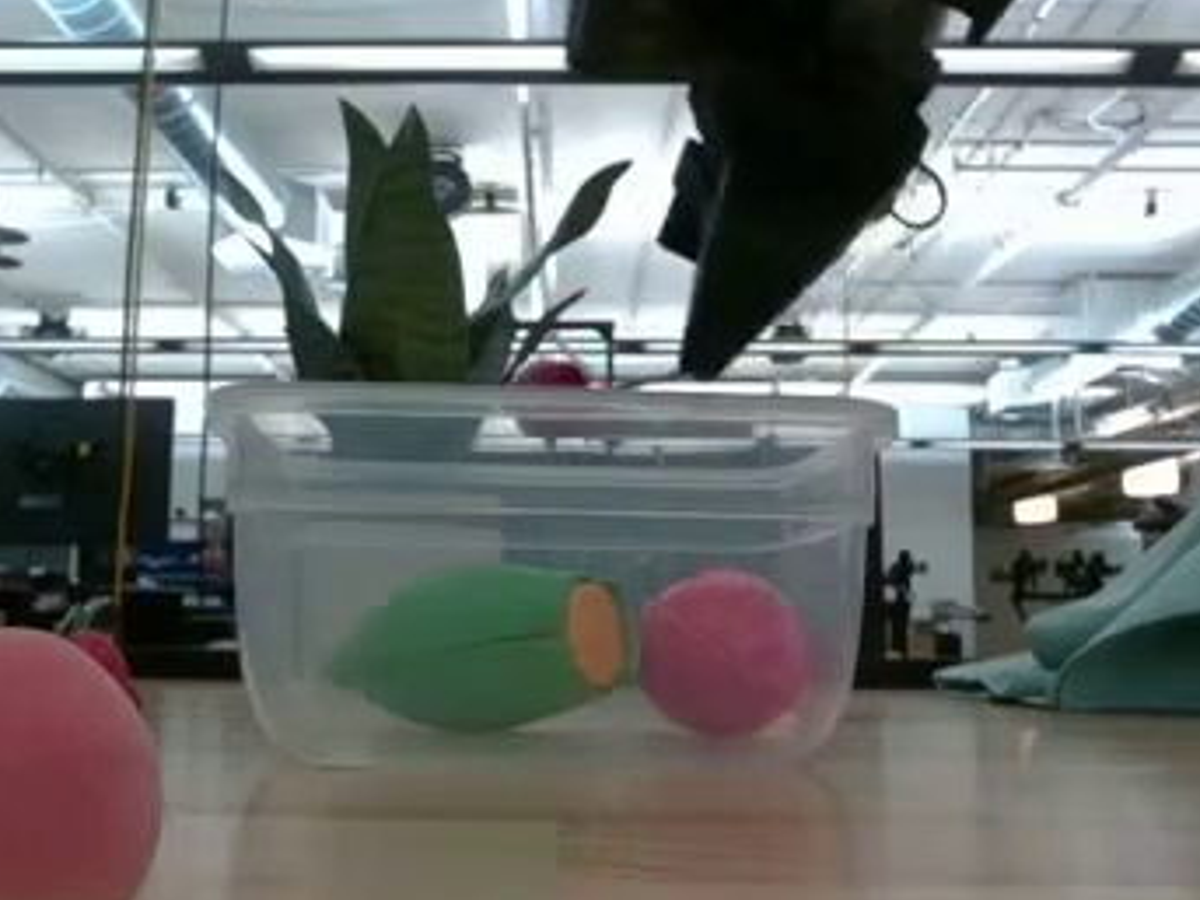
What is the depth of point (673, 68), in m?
0.360
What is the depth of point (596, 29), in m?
0.343
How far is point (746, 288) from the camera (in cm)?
31.2
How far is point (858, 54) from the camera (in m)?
0.296
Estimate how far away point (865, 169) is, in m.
0.309
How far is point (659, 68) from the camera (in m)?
0.360
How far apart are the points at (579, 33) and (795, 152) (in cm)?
8.2
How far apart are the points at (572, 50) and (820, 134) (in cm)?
8.7
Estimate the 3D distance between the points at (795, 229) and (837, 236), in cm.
1.1
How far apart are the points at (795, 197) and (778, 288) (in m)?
0.026
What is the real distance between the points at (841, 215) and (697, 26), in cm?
7.9
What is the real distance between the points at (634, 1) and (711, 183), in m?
0.056
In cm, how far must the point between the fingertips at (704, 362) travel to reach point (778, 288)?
2.8
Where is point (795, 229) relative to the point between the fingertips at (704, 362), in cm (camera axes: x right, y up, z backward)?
2.4, 3.6, 0.4
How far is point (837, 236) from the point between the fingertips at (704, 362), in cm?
4.9
